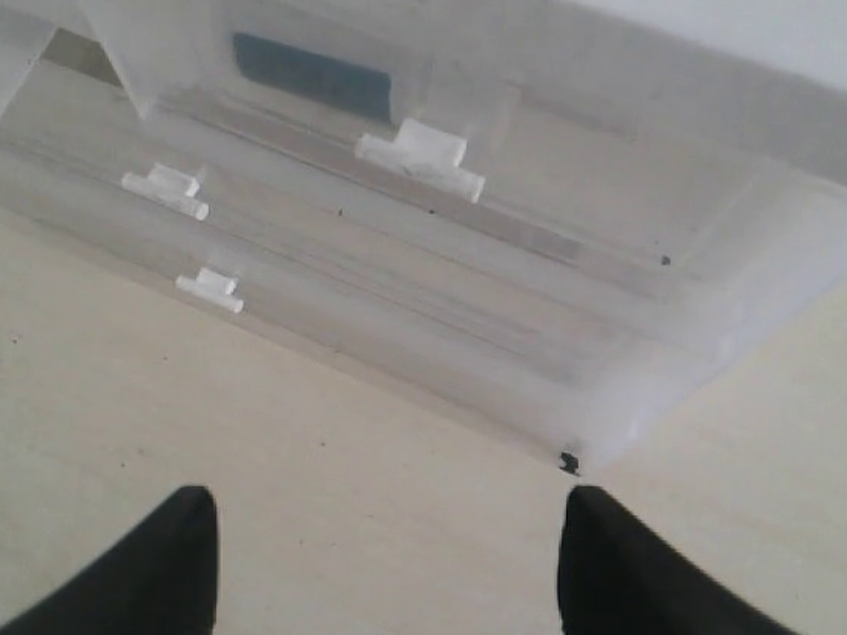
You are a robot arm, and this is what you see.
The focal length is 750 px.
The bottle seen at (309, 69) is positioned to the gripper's left.
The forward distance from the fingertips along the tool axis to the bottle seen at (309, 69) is seventy-eight millimetres.
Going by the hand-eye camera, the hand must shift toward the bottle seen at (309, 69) up.
